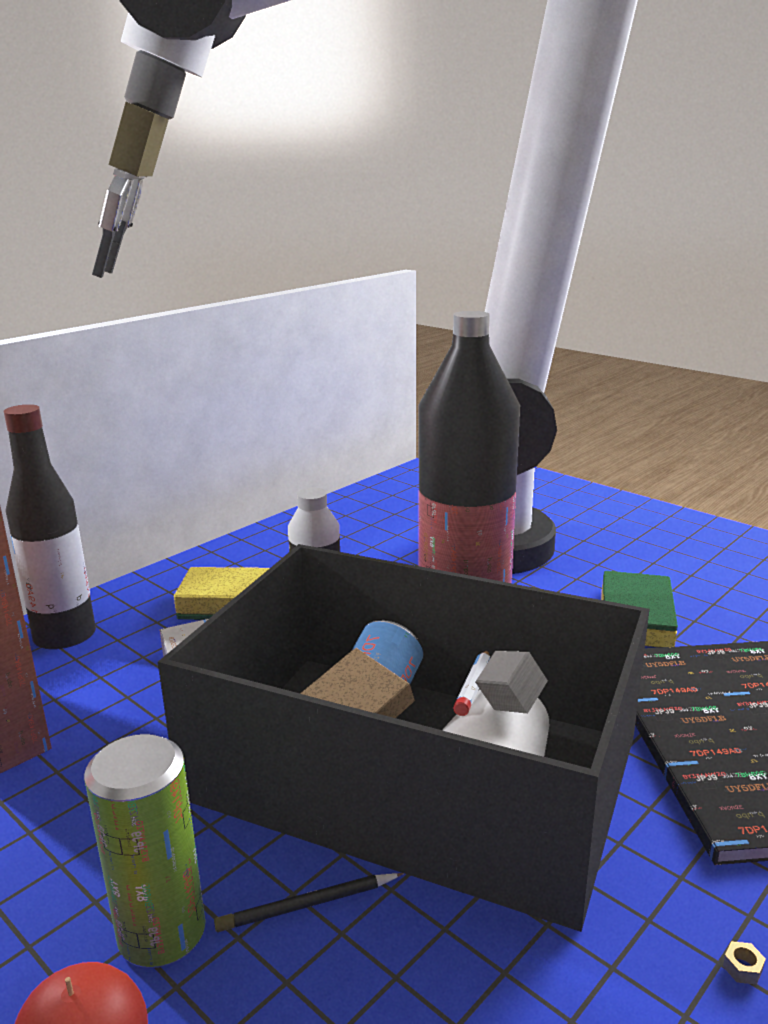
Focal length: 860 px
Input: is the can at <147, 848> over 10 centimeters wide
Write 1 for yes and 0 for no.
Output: 0
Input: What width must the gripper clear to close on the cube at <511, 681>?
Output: ~4 centimeters.
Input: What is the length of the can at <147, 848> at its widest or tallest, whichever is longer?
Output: ~14 centimeters.
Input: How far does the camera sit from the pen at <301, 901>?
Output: ~54 centimeters.
